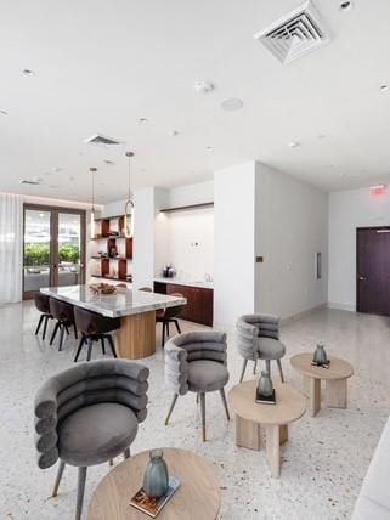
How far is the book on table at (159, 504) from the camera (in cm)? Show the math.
Opposite edges: (171, 476), (142, 513)
True size ≈ 19.5 cm
Size in the image = √((171 − 142)² + (513 − 476)²) = 47 px
Focal length ≈ 290 px
Depth = focal length × true size / size in the image = 290 × 19.5 / 47 = 120.3 cm
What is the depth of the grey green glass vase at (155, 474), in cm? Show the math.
Opposite edges: (160, 449), (153, 498)
True size ≈ 21.4 cm
Size in the image = √((160 − 153)² + (498 − 449)²) = 49 px
Depth = focal length × true size / size in the image = 290 × 21.4 / 49 = 126.7 cm
